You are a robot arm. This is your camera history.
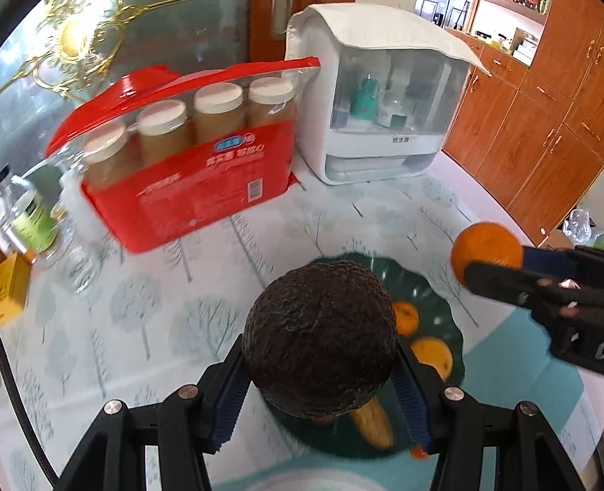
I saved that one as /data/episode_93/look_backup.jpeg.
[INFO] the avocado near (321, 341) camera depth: 76 millimetres
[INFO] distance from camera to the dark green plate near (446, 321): 286 millimetres
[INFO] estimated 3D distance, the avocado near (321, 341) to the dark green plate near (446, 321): 277 millimetres
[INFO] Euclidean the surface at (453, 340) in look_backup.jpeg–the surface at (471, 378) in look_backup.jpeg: 65 millimetres
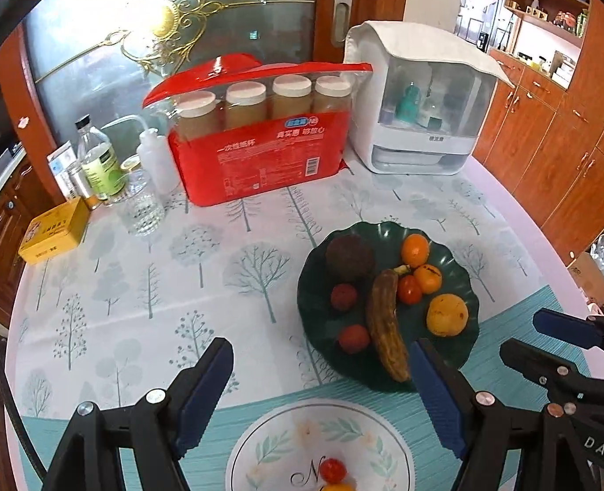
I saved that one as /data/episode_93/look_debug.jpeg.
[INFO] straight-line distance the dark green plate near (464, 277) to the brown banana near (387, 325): 154 millimetres
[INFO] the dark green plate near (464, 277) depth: 328 millimetres
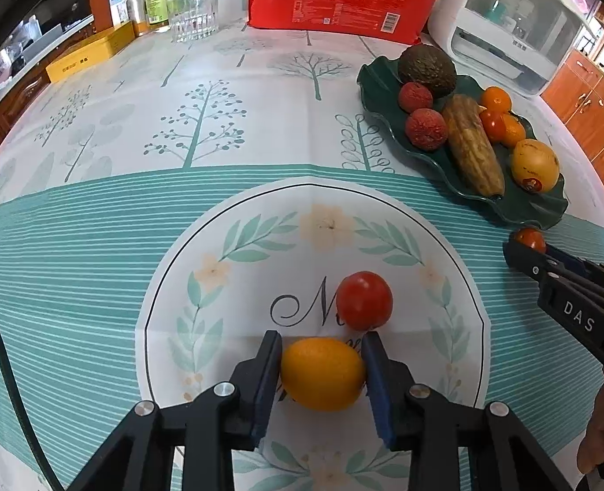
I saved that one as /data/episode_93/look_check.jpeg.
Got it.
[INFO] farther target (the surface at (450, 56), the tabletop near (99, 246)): The surface at (450, 56)
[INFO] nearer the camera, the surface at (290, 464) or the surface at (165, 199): The surface at (290, 464)
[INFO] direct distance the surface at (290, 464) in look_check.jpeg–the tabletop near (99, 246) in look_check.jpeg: 169 millimetres
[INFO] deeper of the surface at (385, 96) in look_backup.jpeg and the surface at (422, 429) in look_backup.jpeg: The surface at (385, 96) in look_backup.jpeg
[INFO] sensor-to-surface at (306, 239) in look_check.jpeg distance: 152 millimetres
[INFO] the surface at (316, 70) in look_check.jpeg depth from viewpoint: 249 millimetres
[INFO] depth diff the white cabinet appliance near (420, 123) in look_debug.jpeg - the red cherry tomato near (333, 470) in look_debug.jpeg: 233 millimetres
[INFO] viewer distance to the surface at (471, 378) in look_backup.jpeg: 261 millimetres
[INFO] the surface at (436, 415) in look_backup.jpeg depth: 61 millimetres
